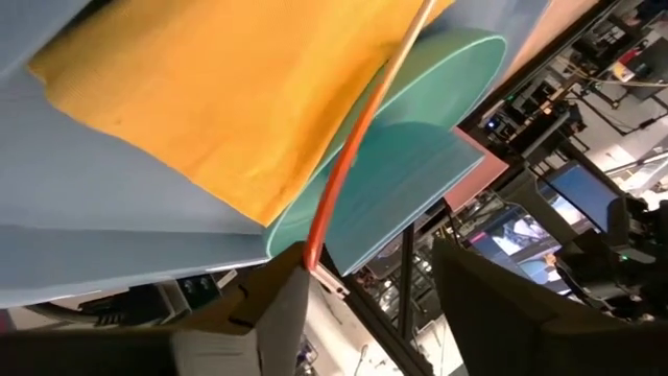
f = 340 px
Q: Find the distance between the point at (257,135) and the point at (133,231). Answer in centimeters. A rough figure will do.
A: approx. 8 cm
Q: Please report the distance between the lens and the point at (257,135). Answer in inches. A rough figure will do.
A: approx. 6 in
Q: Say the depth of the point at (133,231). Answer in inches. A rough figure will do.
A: approx. 7 in
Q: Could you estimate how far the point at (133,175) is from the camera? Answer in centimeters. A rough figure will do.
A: approx. 14 cm
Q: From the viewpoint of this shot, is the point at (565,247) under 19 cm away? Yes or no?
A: no
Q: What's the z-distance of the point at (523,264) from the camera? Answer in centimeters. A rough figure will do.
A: approx. 147 cm
